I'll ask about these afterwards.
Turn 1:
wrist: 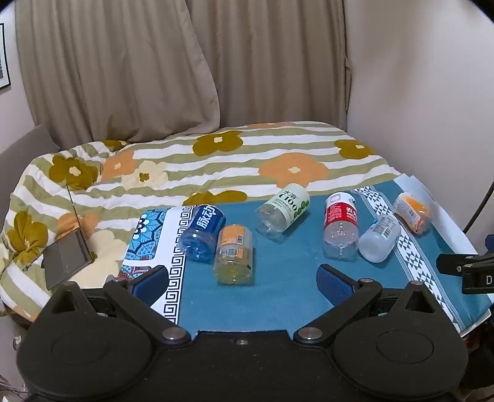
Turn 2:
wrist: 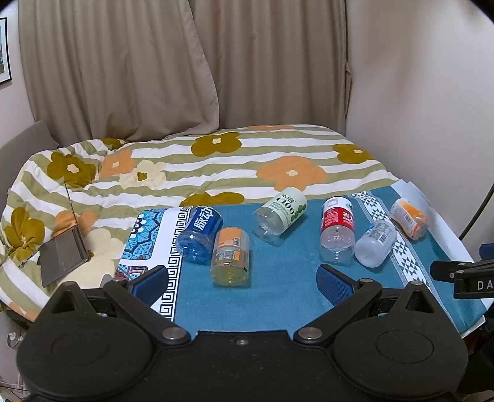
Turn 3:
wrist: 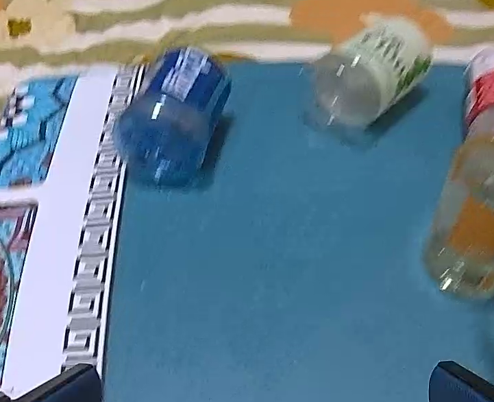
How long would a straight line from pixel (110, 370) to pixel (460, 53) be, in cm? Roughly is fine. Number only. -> 77
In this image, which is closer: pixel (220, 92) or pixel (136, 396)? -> pixel (136, 396)
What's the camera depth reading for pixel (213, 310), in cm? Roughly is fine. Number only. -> 29
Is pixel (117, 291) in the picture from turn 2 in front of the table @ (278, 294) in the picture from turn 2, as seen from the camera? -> Yes.
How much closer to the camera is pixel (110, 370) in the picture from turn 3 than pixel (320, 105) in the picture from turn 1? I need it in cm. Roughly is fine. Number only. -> 116
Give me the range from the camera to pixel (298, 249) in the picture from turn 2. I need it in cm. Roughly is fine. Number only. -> 41
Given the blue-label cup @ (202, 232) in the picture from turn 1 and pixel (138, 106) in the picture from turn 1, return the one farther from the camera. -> pixel (138, 106) in the picture from turn 1
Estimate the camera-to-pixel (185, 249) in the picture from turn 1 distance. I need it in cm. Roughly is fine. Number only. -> 38
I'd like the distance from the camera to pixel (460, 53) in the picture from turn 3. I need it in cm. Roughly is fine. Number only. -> 79
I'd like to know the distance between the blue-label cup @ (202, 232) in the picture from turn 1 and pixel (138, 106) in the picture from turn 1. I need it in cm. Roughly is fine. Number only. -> 129
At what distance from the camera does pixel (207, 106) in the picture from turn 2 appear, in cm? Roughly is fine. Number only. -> 124
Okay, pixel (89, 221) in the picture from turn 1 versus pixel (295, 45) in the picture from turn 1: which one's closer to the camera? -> pixel (89, 221) in the picture from turn 1
